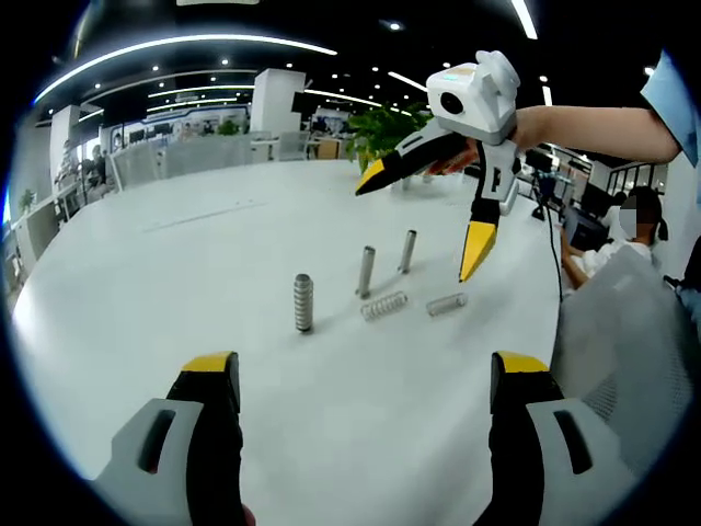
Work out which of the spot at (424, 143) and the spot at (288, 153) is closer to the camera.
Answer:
the spot at (424, 143)
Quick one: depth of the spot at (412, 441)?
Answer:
11.8 cm
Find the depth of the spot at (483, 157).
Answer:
17.5 cm
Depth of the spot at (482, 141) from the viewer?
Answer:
17.4 cm
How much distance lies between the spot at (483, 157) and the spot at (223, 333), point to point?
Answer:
28.5 cm
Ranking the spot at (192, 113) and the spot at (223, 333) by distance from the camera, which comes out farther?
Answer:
the spot at (192, 113)
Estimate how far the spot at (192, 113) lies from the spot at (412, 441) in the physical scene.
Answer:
662.5 cm
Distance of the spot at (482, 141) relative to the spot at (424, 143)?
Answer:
6.5 cm
